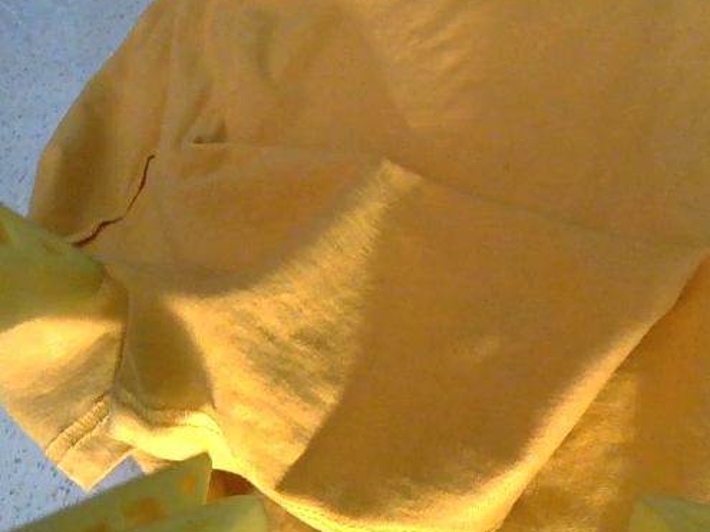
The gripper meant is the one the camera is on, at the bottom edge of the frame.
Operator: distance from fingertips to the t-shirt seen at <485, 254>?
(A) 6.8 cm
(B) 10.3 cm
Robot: (B)
